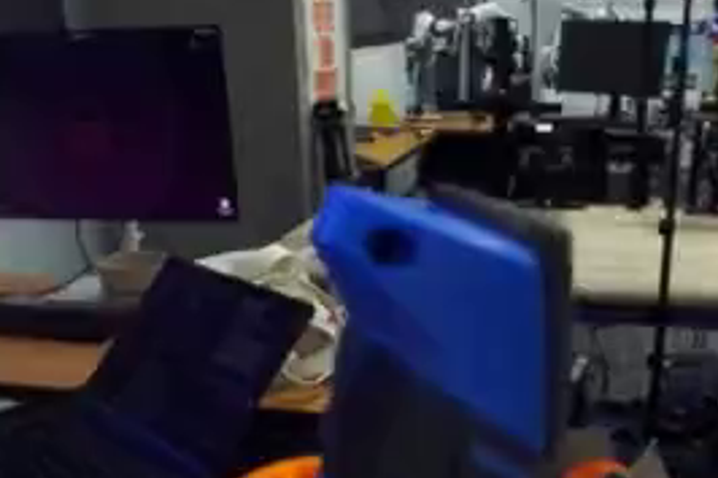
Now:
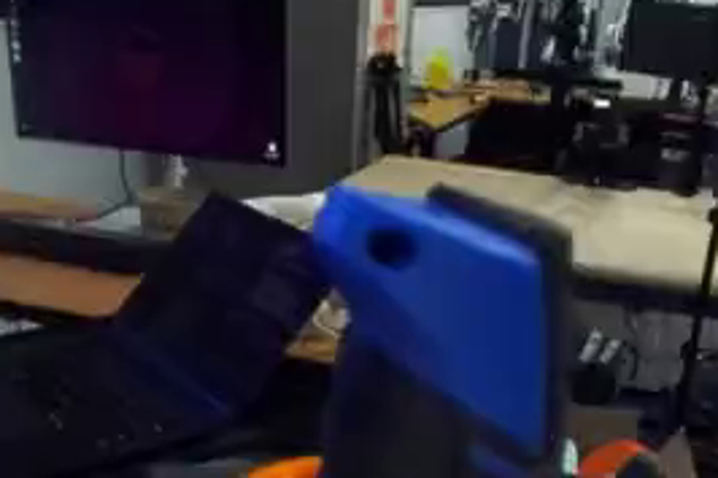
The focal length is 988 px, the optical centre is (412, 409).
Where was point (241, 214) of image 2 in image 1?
[199, 275]
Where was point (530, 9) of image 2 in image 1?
[465, 40]
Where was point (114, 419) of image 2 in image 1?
out of view
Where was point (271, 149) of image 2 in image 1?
[224, 205]
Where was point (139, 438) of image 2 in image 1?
out of view
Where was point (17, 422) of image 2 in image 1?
out of view
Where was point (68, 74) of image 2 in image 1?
[16, 151]
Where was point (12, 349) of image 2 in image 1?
out of view
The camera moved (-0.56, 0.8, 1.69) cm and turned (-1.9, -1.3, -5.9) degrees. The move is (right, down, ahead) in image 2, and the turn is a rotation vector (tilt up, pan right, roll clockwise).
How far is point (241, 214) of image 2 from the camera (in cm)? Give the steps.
Match in image 1: (199, 275)
Lens distortion: small
Without the rotation = (199, 275) rotated by (1.9, 1.3, 5.9) degrees = (238, 222)
Parallax in y = 222 − 214 = 8 px, too small to triangulate
Depth by eye ≈ 108.3 cm
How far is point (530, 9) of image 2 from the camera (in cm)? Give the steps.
Match in image 1: (465, 40)
Lens distortion: small
Without the rotation = (465, 40) rotated by (1.9, 1.3, 5.9) degrees = (528, 10)
Parallax in x = 528 − 530 = -2 px, too small to triangulate
Depth by eye ≈ 464.3 cm
